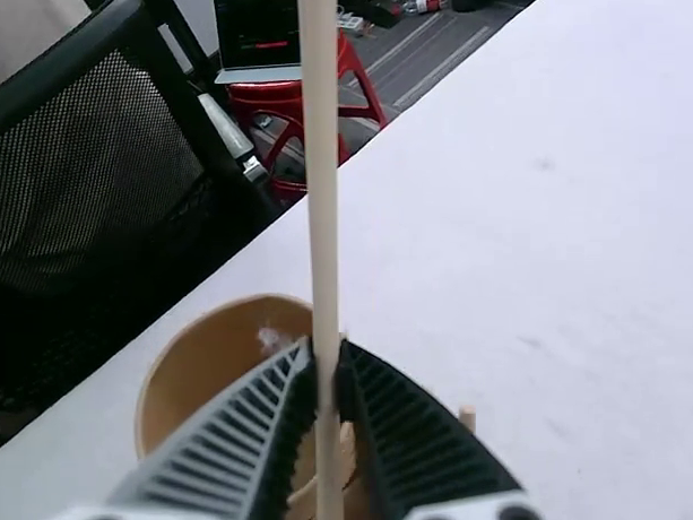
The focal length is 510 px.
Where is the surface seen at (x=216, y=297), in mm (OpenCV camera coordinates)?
(-106, 31, 418)

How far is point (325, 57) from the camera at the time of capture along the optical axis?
0.106m

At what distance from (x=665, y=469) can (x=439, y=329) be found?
14.4 centimetres

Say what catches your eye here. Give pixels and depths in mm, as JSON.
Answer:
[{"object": "paper cup", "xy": [201, 367], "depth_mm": 195}, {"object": "held chopstick", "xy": [318, 158], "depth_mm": 114}]

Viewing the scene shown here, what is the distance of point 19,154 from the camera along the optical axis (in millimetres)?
449

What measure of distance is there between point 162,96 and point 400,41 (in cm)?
139.8

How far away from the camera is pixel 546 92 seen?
43.8 centimetres

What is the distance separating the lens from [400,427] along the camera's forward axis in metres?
0.102

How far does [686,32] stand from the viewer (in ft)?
1.446

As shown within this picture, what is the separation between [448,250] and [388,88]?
1.356 meters

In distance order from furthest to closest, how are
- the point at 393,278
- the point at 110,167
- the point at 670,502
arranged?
the point at 110,167, the point at 393,278, the point at 670,502

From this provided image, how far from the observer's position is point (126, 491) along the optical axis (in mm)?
86

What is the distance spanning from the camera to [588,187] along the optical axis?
34.9 cm

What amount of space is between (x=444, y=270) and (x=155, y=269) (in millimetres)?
415

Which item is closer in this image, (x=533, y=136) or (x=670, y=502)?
(x=670, y=502)

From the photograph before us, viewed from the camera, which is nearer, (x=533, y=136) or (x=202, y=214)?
(x=533, y=136)

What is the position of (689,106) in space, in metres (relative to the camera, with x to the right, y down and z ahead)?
(0.265, -0.119, 0.400)

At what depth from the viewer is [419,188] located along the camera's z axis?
0.418 m
